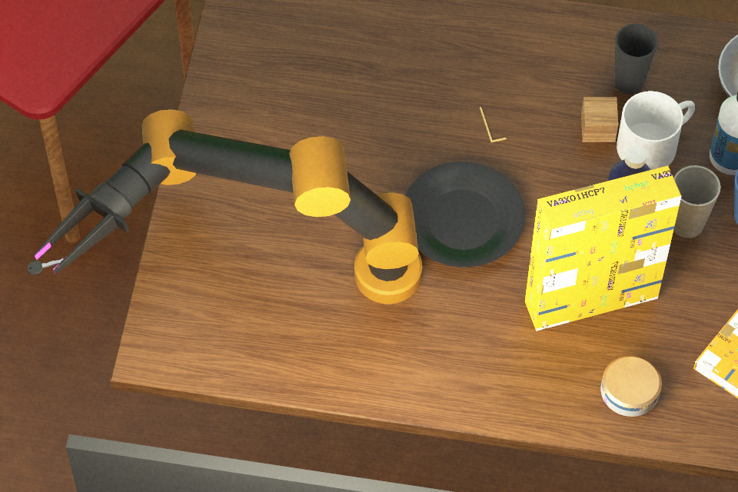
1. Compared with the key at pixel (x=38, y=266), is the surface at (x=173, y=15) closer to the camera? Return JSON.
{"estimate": false}
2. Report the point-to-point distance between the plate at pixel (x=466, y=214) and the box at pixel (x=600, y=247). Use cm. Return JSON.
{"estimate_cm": 32}
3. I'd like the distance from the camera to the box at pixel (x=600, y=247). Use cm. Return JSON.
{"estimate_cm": 315}
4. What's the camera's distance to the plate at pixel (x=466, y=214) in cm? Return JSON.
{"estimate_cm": 341}
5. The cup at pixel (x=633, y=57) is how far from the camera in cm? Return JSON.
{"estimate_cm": 343}
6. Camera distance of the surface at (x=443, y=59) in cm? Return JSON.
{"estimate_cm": 356}
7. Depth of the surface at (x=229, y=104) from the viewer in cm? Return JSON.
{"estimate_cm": 352}
